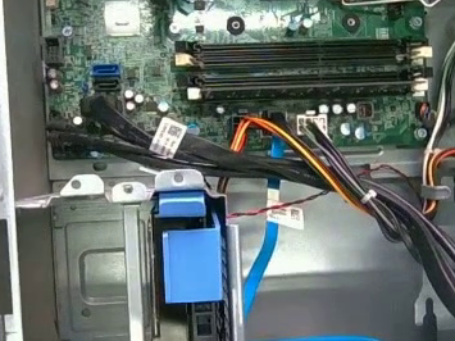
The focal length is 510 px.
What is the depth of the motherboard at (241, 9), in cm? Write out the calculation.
True size ≈ 24.4 cm
Edge pixels: (42, 9), (423, 9)
Size in pixels = 423 - 42 = 381 px
Distance from the camera = focal length × true size / size in pixels = 510 × 24.4 / 381 = 32.7 cm
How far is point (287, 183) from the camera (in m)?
0.29
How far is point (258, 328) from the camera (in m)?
0.35
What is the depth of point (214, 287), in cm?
18.4
